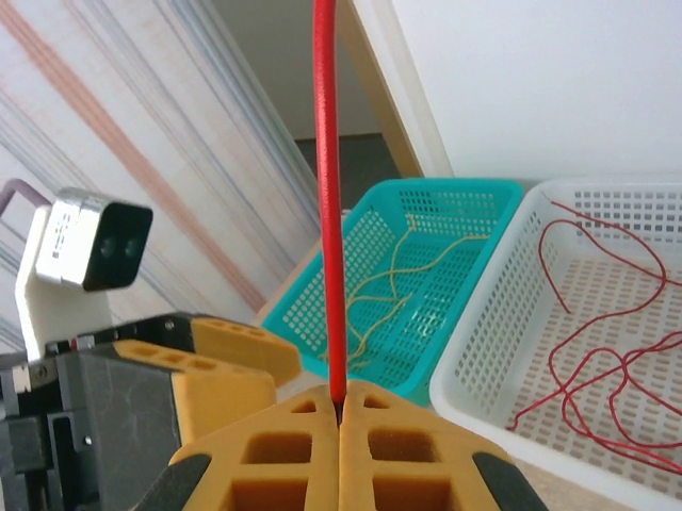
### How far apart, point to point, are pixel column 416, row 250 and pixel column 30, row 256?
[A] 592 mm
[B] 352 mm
A

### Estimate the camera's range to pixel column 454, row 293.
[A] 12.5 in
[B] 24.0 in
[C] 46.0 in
B

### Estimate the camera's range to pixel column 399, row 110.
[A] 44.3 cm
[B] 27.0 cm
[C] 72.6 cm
C

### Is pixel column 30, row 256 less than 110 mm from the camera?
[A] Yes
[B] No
B

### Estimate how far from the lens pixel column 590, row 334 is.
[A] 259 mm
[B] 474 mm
B

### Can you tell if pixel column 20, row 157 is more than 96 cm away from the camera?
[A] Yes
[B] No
B

